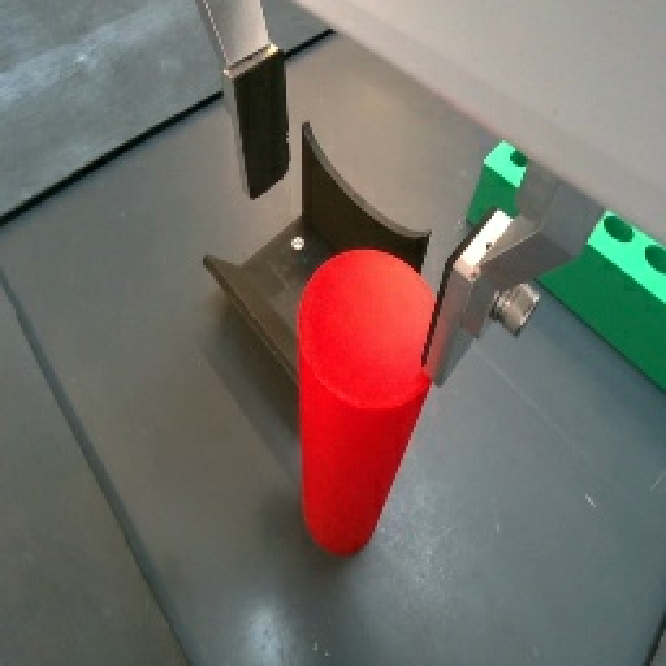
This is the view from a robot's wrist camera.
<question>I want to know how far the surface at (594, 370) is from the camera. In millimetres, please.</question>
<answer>Around 309 millimetres</answer>
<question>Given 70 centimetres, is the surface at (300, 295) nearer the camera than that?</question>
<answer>Yes</answer>
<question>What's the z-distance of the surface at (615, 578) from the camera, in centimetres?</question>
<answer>Around 24.6 centimetres</answer>
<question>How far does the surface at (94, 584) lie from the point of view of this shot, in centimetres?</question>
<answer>Around 21.0 centimetres</answer>
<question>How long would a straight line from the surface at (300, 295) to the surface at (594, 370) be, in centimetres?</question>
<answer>Around 23.2 centimetres</answer>
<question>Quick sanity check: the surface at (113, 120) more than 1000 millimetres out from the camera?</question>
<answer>No</answer>
